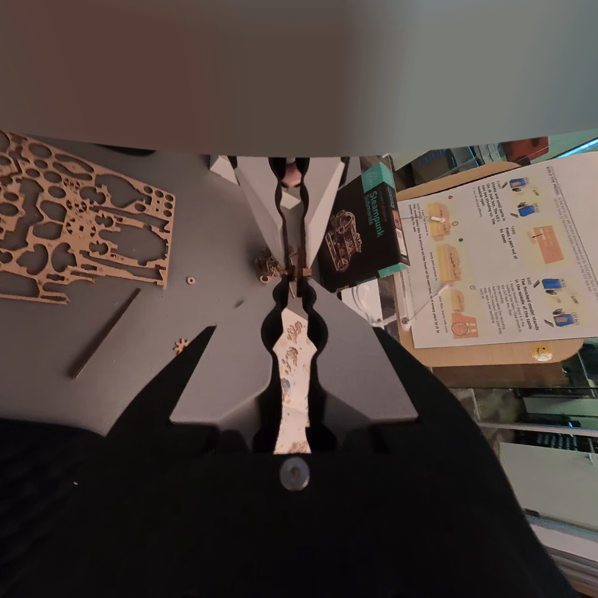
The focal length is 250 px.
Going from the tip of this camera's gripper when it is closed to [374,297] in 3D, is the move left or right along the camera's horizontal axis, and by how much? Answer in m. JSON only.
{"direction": "right", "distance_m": 0.194}

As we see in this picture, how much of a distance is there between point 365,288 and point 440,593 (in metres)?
0.601

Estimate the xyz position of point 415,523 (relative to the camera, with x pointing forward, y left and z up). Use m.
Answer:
(0.044, -0.020, -0.039)

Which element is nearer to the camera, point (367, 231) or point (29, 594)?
point (29, 594)

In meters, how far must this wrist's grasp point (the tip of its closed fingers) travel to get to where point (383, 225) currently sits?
0.323

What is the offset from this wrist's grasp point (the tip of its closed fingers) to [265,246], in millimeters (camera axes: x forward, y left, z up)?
(284, 56, 79)

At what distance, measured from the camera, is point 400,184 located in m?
3.377

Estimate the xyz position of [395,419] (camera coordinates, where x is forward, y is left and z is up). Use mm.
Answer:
(64, -25, -31)

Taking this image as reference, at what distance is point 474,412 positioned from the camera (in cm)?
322.6

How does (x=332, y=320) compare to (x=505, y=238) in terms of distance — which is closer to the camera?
(x=332, y=320)

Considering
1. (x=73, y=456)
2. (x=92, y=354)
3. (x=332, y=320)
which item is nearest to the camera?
(x=332, y=320)

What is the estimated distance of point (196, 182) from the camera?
374mm

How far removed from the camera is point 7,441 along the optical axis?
18.7cm

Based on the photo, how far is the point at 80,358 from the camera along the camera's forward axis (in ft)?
0.788

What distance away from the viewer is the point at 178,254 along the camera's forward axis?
32.8cm

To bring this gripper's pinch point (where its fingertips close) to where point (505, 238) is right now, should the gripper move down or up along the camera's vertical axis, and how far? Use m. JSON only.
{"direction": "up", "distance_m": 0.084}

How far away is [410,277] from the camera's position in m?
0.453

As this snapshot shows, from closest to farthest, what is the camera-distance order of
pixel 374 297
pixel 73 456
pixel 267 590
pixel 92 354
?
pixel 267 590
pixel 73 456
pixel 92 354
pixel 374 297

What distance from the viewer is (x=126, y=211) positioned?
0.297 metres

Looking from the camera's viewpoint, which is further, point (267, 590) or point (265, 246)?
point (265, 246)

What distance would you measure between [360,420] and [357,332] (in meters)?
0.034

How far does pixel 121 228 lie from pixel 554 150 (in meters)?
5.348

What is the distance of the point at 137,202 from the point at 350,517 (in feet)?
1.203

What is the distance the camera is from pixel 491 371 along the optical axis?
2224 mm

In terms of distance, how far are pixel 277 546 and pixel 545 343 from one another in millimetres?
475

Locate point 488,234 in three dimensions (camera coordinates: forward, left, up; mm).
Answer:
(416, -315, 106)

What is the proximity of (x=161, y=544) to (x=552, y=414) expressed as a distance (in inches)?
276.36
